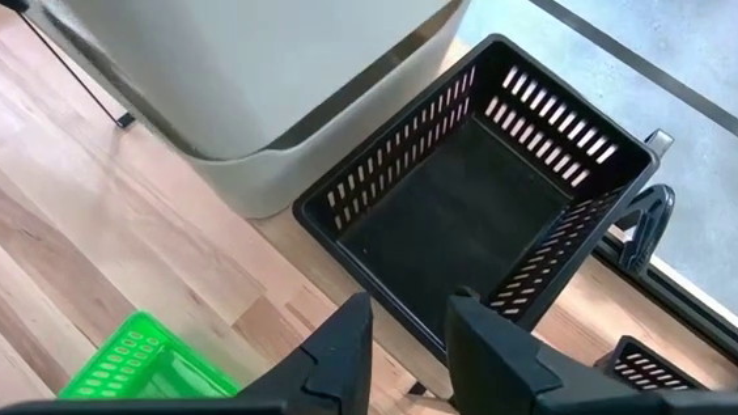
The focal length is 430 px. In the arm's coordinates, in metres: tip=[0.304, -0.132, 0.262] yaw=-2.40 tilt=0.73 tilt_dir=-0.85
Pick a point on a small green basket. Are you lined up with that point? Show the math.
Small green basket: at (145, 365)
Going straight down, the gripper lands at: (383, 357)
Gap right in the picture ≈ -0.192 m
Gap up in the picture ≈ 0.004 m
Picture right, in the arm's axes = (cos(yaw), sin(yaw)) = (cos(-2.40), sin(-2.40)) = (-0.737, -0.675)
Picture up, in the arm's axes = (-sin(yaw), cos(yaw)) = (0.675, -0.737)
Move = gap right · picture right + gap up · picture up = -0.192 · (-0.737, -0.675) + 0.004 · (0.675, -0.737) = (0.144, 0.127) m
Target = tip + move = (0.304, -0.132) + (0.144, 0.127) = (0.448, -0.005) m
Length of the move = √(0.144² + 0.127²) = 0.192 m
Lined up (within 0.02 m)? 0.192 ≥ 0.02, so no
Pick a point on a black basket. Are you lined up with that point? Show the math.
Black basket: at (474, 198)
Going straight down, the gripper lands at: (383, 357)
Gap right in the picture ≈ 0.055 m
Gap up in the picture ≈ 0.091 m
Picture right, in the arm's axes = (cos(yaw), sin(yaw)) = (cos(-2.40), sin(-2.40)) = (-0.737, -0.675)
Picture up, in the arm's axes = (-sin(yaw), cos(yaw)) = (0.675, -0.737)
Move = gap right · picture right + gap up · picture up = 0.055 · (-0.737, -0.675) + 0.091 · (0.675, -0.737) = (0.021, -0.104) m
Target = tip + move = (0.304, -0.132) + (0.021, -0.104) = (0.325, -0.236) m
Length of the move = √(0.021² + (-0.104)²) = 0.106 m
Lined up (within 0.02 m)? 0.106 ≥ 0.02, so no
